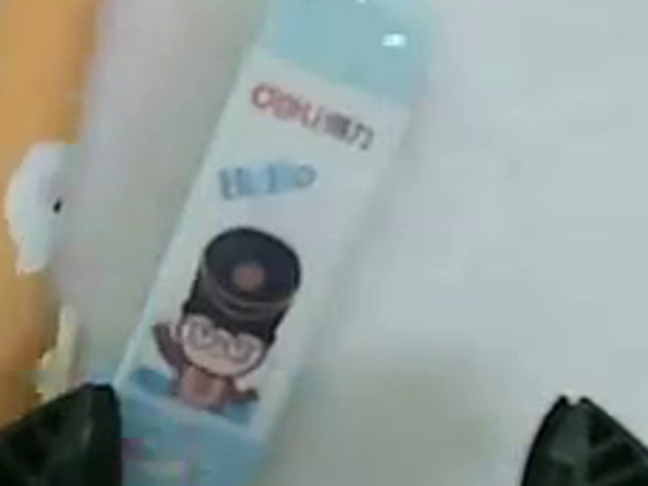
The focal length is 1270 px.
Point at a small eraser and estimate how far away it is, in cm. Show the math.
Pixel: (309, 134)
Edge pixels: (175, 232), (329, 296)
Span in the image = sqrt((329 - 175)**2 + (296 - 232)**2) = 167 px
Physical span ~ 1.9 cm
Distance = focal length * physical span / span in the image = 1270 * 1.9 / 167 = 14.4 cm
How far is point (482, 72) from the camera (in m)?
0.141
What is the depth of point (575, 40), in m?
0.137
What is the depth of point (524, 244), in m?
0.143
